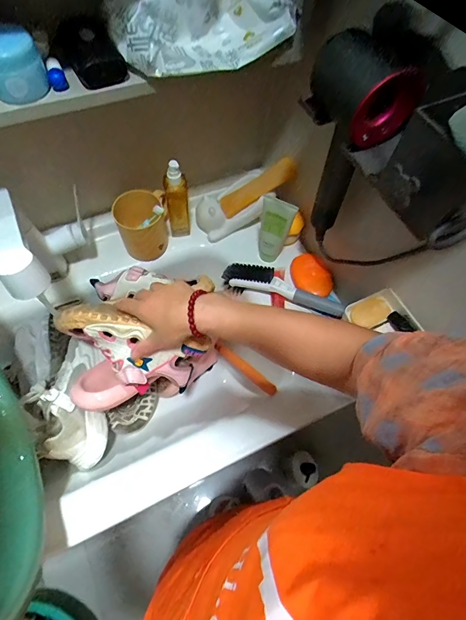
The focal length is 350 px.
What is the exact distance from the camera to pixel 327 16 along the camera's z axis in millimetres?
425

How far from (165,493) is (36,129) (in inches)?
24.02

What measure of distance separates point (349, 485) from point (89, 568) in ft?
4.008

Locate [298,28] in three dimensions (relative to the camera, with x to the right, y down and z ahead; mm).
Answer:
(77, -330, 412)

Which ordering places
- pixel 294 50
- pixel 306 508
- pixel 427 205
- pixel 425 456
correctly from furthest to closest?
pixel 294 50, pixel 427 205, pixel 306 508, pixel 425 456

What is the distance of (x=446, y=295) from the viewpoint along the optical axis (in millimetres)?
437

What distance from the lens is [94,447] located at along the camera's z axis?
0.567 meters

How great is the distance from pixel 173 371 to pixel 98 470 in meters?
0.218

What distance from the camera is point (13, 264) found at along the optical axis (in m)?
0.394

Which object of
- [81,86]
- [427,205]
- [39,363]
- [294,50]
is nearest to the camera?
[427,205]

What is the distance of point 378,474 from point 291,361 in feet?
0.581

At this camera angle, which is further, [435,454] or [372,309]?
[372,309]

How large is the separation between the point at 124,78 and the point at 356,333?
0.391m

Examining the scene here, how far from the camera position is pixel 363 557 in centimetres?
19.8

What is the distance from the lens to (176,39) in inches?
16.01

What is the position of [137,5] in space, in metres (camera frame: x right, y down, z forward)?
(-0.102, -0.325, 0.376)

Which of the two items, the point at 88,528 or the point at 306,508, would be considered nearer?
the point at 306,508

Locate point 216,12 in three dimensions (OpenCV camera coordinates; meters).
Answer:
(-0.019, -0.348, 0.412)

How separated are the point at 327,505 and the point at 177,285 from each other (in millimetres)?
319

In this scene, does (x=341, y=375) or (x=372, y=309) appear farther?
(x=372, y=309)

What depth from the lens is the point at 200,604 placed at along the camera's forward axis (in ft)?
1.127

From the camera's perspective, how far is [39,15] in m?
0.360

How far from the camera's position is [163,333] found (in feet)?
1.480
